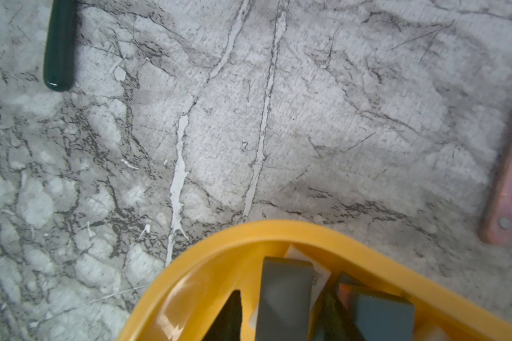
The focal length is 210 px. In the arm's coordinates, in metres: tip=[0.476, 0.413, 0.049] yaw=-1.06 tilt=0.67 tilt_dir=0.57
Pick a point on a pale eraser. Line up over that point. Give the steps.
Pale eraser: pixel (323, 278)
Going straight down, the gripper lands at: (285, 301)
Error right in the picture: about 0.019 m
Error up in the picture: about 0.008 m
Picture right, in the arm's axes = (cos(yaw), sin(yaw)) = (cos(-1.06), sin(-1.06)) = (0.489, -0.872)
Picture up, in the arm's axes = (-sin(yaw), cos(yaw)) = (0.872, 0.489)
Move = error right * picture right + error up * picture up = 0.019 * (0.489, -0.872) + 0.008 * (0.872, 0.489) = (0.016, -0.013) m
Target = tip + move = (0.476, 0.413) + (0.016, -0.013) = (0.492, 0.400) m
Length of the move = sqrt(0.016^2 + (-0.013)^2) = 0.021 m
Lined up already (within 0.02 m)? 0.021 >= 0.02, so no
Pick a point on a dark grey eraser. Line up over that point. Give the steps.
Dark grey eraser: pixel (287, 276)
Going straight down, the gripper lands at: (285, 301)
Error right in the picture: about 0.001 m
Error up in the picture: about 0.011 m
Picture right, in the arm's axes = (cos(yaw), sin(yaw)) = (cos(-1.06), sin(-1.06)) = (0.489, -0.872)
Picture up, in the arm's axes = (-sin(yaw), cos(yaw)) = (0.872, 0.489)
Move = error right * picture right + error up * picture up = 0.001 * (0.489, -0.872) + 0.011 * (0.872, 0.489) = (0.010, 0.005) m
Target = tip + move = (0.476, 0.413) + (0.010, 0.005) = (0.486, 0.418) m
Length of the move = sqrt(0.010^2 + 0.005^2) = 0.011 m
Lined up already (within 0.02 m)? 0.011 < 0.02, so yes
